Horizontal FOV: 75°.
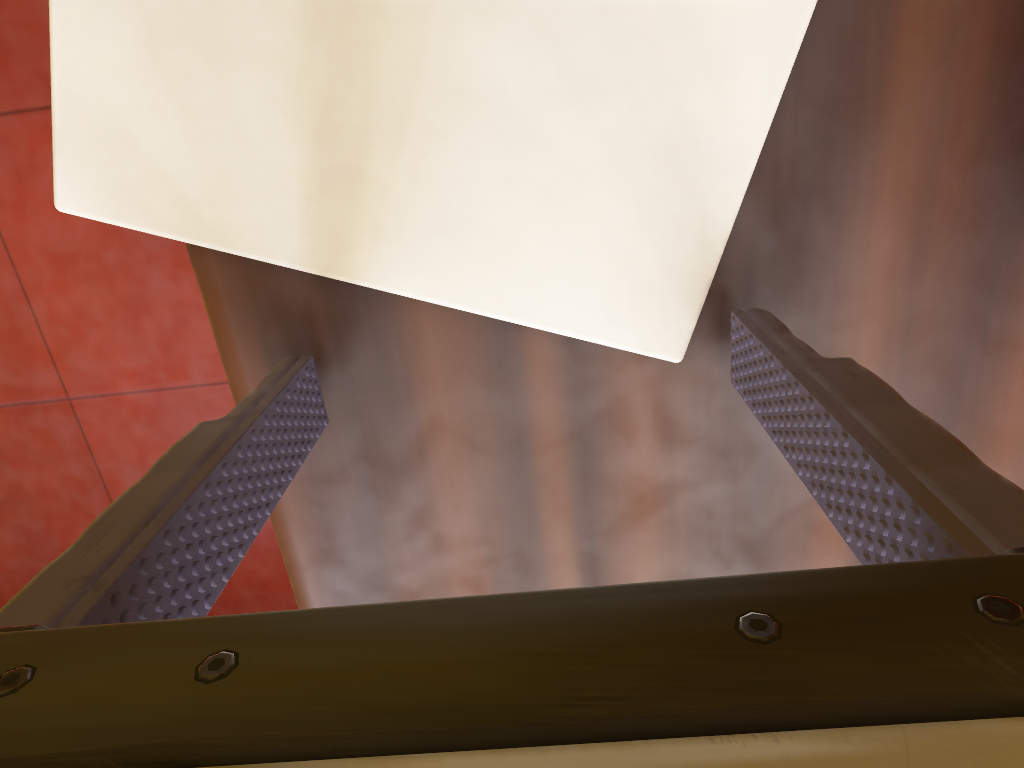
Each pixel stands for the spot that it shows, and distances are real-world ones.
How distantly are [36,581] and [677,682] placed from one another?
0.349 feet

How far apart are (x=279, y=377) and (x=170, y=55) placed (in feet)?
0.304

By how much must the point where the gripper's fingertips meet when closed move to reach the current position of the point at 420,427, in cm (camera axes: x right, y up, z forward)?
(-3.5, -2.0, 2.2)

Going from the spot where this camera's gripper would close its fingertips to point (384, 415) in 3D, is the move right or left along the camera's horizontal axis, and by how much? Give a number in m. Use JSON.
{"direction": "left", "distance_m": 0.047}

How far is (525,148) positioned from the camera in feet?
0.620

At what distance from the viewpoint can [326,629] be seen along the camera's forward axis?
76mm

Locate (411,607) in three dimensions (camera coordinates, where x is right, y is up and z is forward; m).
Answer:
(-0.012, -0.026, 0.078)

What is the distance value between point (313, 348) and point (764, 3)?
165mm

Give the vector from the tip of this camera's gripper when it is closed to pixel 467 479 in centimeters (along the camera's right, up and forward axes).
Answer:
(-1.9, -3.9, 3.0)

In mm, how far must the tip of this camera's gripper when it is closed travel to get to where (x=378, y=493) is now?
76

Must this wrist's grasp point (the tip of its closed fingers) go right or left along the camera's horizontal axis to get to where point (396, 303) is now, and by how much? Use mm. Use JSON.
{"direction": "left", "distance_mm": 40}

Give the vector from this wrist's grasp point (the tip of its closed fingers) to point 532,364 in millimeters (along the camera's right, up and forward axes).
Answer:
(4, 2, 12)

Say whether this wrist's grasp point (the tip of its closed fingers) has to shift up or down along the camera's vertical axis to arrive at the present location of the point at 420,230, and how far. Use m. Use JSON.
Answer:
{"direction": "up", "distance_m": 0.041}

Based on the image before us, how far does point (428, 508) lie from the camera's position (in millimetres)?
243

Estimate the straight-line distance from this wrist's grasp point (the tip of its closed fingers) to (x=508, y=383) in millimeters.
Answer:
16

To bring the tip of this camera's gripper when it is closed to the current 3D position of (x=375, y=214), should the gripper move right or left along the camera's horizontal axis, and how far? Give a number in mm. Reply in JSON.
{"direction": "left", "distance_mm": 44}

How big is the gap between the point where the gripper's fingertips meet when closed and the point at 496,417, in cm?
2.7

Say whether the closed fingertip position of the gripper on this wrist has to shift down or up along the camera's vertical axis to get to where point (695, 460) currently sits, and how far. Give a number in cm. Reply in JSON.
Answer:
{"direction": "down", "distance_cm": 3.2}

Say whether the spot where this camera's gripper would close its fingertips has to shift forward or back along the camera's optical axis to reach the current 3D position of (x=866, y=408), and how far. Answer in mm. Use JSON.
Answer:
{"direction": "back", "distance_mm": 77}

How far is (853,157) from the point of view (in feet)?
0.631
